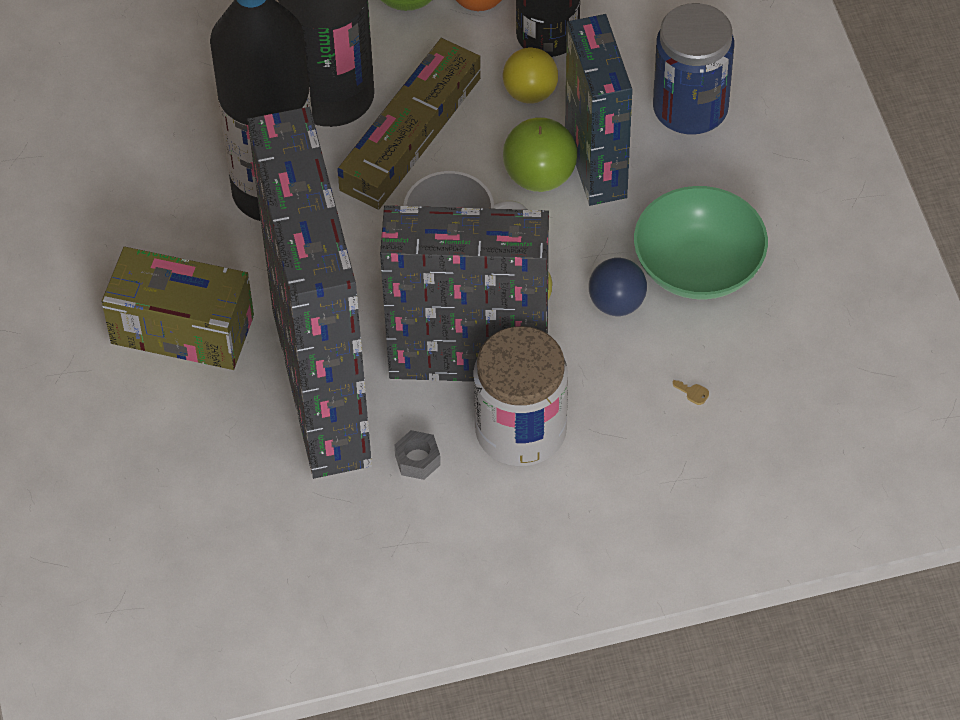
<question>Estimate depth: the ball at pixel column 617, row 286.</question>
<answer>Its depth is about 9 feet.</answer>
<question>Check whether the width of the ball at pixel column 617, row 286 is under 0.1 feet. (yes/no)</question>
<answer>No</answer>
